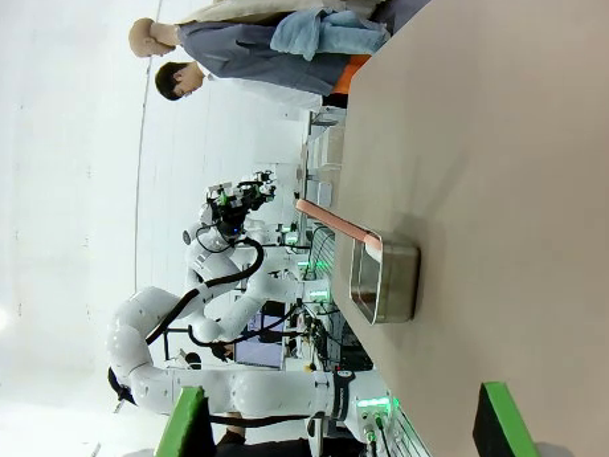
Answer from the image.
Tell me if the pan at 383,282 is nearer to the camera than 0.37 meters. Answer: no
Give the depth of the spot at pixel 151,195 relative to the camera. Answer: The depth is 4.775 meters.
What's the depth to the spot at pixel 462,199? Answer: Approximately 0.508 meters.
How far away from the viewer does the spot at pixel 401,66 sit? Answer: 0.767 meters.
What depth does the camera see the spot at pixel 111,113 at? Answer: Roughly 4.608 meters from the viewpoint.
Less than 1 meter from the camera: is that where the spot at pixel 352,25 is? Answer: no
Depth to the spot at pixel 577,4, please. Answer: The spot at pixel 577,4 sits about 0.305 meters away.
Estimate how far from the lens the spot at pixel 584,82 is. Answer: The camera is 0.301 meters from the spot at pixel 584,82.
